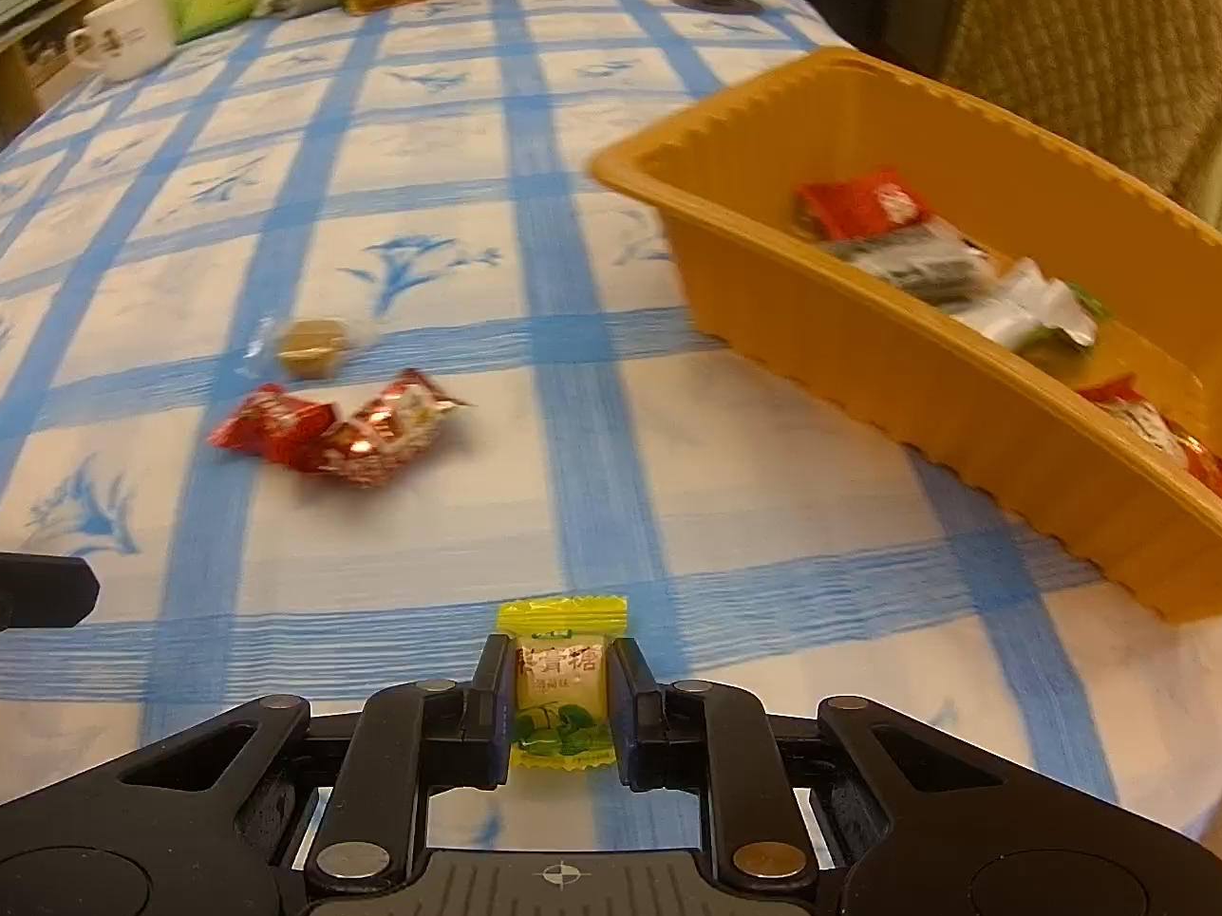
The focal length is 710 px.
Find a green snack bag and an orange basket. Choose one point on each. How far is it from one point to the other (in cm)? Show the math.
Green snack bag: pixel (564, 635), depth ≈ 14.3 cm
Orange basket: pixel (1028, 456), depth ≈ 17.2 cm
Gap in the image plane ≈ 13.9 cm
Depth gap = 17.2 − 14.3 = 2.9 cm
Straight-line distance = √(gap in the image plane² + depth gap²) = √(13.9² + 2.9²) = 14.2 cm
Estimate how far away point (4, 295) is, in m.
0.302
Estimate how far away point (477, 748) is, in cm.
8.7
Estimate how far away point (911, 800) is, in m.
0.062
